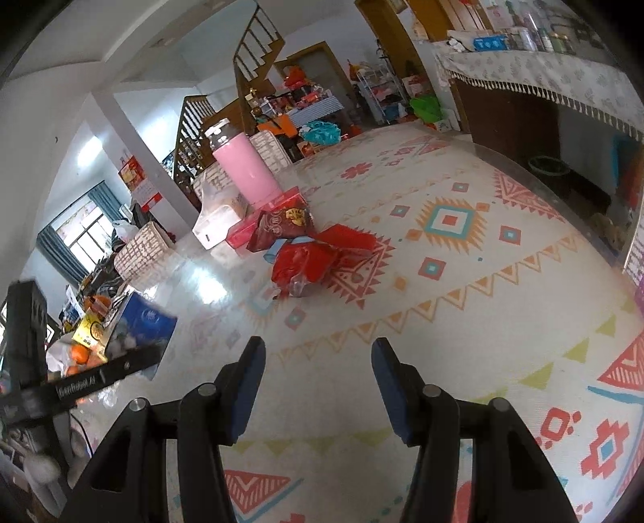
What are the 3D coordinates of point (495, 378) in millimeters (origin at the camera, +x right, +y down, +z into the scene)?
(91, 52, 95)

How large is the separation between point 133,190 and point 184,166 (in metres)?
1.124

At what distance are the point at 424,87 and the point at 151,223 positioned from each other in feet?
11.052

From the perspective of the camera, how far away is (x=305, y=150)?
2.323m

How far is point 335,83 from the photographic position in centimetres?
347.3

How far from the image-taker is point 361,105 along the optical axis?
352.6cm

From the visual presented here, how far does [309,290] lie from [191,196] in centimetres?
355.0

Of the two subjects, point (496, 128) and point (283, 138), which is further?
point (283, 138)

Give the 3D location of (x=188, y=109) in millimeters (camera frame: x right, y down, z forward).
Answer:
(-2448, -3196, 3402)

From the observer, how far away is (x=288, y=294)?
0.744ft

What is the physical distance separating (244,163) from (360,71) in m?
3.785

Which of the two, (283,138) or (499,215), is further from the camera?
(283,138)

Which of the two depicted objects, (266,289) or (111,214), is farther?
(111,214)

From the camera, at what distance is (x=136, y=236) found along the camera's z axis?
0.783 m

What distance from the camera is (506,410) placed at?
55mm

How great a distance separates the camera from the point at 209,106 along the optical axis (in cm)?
390.1

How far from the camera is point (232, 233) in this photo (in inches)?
14.39
